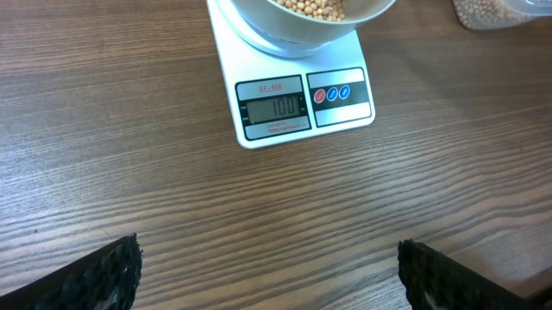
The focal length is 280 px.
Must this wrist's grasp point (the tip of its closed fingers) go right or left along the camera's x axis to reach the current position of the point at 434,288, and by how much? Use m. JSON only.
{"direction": "right", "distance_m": 0.046}

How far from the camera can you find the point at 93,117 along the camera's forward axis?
0.788 feet

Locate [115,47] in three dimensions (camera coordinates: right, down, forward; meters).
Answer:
(-0.149, -0.099, 0.254)

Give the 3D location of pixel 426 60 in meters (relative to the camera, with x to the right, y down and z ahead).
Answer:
(0.189, -0.120, 0.351)

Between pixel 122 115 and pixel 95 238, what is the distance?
4.18 inches

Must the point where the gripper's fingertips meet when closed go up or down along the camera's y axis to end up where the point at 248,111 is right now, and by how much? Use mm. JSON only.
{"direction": "up", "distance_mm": 75}

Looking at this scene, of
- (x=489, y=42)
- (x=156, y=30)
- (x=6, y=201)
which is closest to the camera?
(x=6, y=201)

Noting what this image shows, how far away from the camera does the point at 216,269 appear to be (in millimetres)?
247

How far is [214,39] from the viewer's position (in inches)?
11.06

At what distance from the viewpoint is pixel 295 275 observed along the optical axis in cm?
26.5

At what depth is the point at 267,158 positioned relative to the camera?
0.905 ft

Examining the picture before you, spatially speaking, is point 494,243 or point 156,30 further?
point 494,243

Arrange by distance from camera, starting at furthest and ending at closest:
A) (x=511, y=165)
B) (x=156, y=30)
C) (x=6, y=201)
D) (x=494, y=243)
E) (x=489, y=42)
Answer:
1. (x=489, y=42)
2. (x=511, y=165)
3. (x=494, y=243)
4. (x=156, y=30)
5. (x=6, y=201)

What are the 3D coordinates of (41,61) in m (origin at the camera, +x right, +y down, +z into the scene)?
(-0.201, -0.081, 0.237)

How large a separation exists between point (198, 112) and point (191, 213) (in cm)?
9.4

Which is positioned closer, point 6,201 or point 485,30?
point 6,201

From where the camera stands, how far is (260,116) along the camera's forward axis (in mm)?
264

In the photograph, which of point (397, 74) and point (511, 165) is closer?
point (397, 74)

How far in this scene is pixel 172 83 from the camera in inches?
10.36

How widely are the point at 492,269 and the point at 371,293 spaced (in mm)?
164

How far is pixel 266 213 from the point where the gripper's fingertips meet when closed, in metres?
0.173

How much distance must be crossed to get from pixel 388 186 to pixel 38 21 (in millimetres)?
368

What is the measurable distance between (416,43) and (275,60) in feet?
0.661

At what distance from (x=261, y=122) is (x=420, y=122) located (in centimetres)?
19.8

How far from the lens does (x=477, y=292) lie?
0.209ft

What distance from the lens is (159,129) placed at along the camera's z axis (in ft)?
0.830

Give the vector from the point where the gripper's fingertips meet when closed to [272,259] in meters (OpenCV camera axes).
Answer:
(-0.003, 0.063, 0.166)
